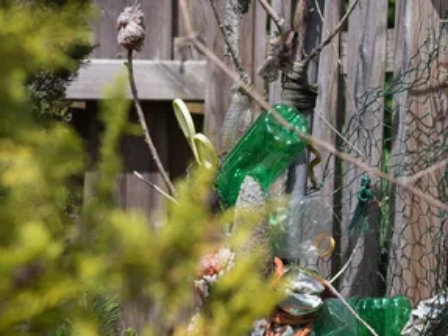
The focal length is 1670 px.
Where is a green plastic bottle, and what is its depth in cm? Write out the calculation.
Location: (263, 152)
Endpoints: (219, 199), (300, 113)
Apparent span = √((300 - 219)² + (199 - 113)²) = 118 px
Physical span ≈ 19.0 cm
Depth = focal length · physical span / apparent span = 1670 · 19.0 / 118 = 268.9 cm
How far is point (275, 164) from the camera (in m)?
2.691
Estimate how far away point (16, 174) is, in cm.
166.0
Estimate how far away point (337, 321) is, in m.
2.720
